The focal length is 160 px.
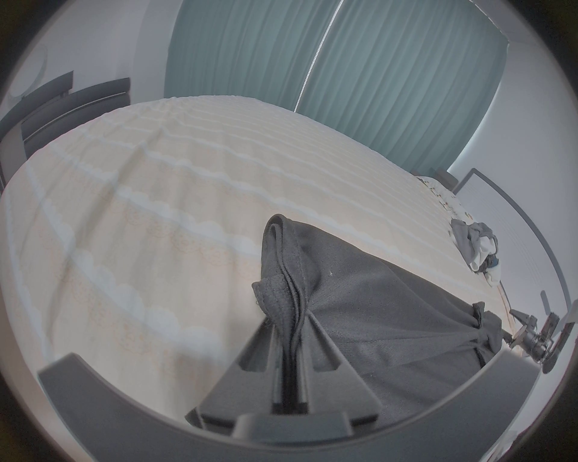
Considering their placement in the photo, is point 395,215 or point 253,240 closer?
point 253,240

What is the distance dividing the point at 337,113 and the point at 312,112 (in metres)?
0.226

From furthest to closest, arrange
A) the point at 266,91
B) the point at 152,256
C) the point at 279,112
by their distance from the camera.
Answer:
the point at 266,91 > the point at 279,112 > the point at 152,256

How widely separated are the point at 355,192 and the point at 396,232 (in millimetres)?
104

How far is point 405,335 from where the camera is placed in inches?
4.39

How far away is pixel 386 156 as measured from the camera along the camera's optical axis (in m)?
1.308

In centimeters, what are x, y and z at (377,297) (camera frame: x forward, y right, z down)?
(12.4, 8.1, 6.0)

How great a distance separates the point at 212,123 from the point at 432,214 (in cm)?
77.7

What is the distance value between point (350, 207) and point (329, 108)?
1.428 m

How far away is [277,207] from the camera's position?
0.558ft

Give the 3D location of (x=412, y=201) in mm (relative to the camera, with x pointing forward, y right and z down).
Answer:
(448, 429, -105)

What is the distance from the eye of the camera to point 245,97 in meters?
0.869

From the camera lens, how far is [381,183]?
0.409m

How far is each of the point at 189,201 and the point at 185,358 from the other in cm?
12.8

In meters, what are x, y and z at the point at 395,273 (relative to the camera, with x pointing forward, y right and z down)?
(0.154, 0.122, 0.048)

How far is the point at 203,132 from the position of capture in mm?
243

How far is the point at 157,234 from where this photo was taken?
10.2 cm

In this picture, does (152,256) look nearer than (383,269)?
Yes

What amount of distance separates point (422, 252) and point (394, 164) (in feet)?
3.455

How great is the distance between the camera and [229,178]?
176 millimetres

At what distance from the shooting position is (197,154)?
18.9 centimetres

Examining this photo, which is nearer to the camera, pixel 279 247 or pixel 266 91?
pixel 279 247

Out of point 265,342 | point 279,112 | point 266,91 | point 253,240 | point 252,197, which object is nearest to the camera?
point 265,342
